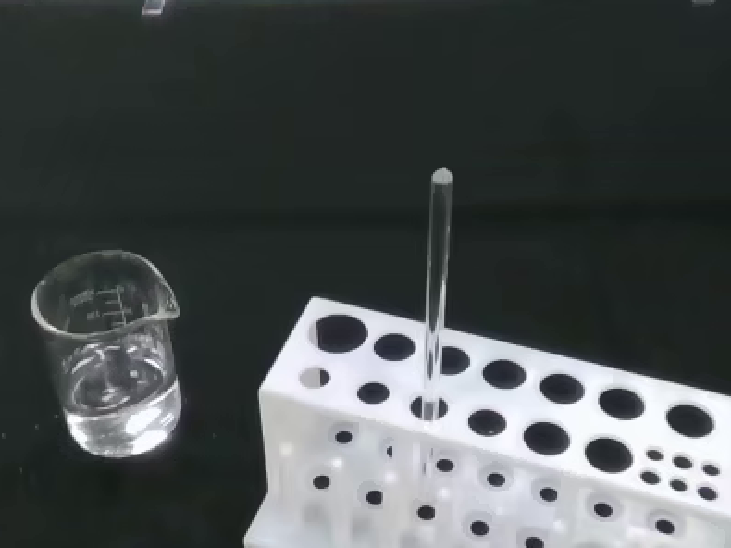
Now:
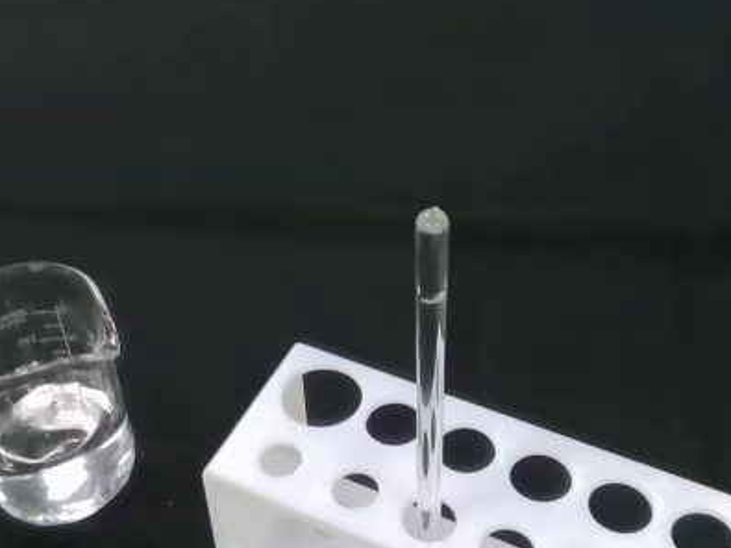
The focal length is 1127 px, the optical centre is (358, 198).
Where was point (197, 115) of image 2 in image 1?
[183, 138]
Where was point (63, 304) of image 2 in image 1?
[124, 283]
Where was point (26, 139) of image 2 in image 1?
[41, 166]
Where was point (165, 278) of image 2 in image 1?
[180, 269]
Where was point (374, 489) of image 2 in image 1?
[386, 391]
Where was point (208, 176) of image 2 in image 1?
[201, 187]
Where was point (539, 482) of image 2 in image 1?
[503, 376]
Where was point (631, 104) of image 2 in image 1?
[540, 110]
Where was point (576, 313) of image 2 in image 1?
[512, 274]
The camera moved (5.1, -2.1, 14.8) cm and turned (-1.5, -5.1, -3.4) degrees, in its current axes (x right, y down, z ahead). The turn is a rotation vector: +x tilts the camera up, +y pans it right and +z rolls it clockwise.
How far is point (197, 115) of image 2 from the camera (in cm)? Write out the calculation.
Match in image 1: (183, 138)
Lens distortion: small
Without the rotation = (183, 138) rotated by (1.5, 5.1, 3.4) degrees = (289, 102)
Parallax in x = 289 − 197 = 92 px
Pixels from centre = 289 − 358 = -69 px
Depth = (focal length × move right − pixels from centre × move ahead) ÷ parallax = (1127 × 5.1 − (-69) × 14.8) ÷ 92 = (5747.7 − (-1021.2)) ÷ 92 = 6768.9 ÷ 92 = 73.6 cm
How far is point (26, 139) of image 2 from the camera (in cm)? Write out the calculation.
Match in image 1: (41, 166)
Lens distortion: small
Without the rotation = (41, 166) rotated by (1.5, 5.1, 3.4) degrees = (150, 122)
Parallax in x = 150 − 26 = 124 px
Pixels from centre = 150 − 358 = -208 px
Depth = (focal length × move right − pixels from centre × move ahead) ÷ parallax = (1127 × 5.1 − (-208) × 14.8) ÷ 124 = (5747.7 − (-3078.4)) ÷ 124 = 8826.1 ÷ 124 = 71.2 cm
